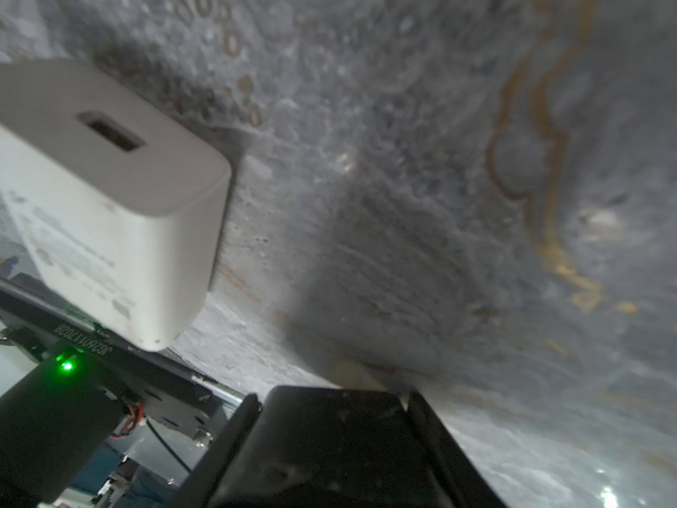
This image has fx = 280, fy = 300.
Prompt: Say the depth of the spot at pixel (310, 480).
Response: Around 5.6 centimeters.

Prompt: What is the range offset of the spot at pixel (102, 348) behind the spot at pixel (471, 161)?
Response: Around 12.7 centimeters.

Prompt: Am I right that the spot at pixel (616, 484) is closer to the camera than the spot at pixel (588, 81), or not? (Y/N)
Response: N.

Prompt: Could you work out the distance between the plug at (86, 189) and the spot at pixel (616, 484)?
Response: Around 15.0 centimeters.

Prompt: Could you tell me how far apart the spot at pixel (508, 30) and the spot at pixel (102, 348) really are?
Response: Around 23.4 centimeters.

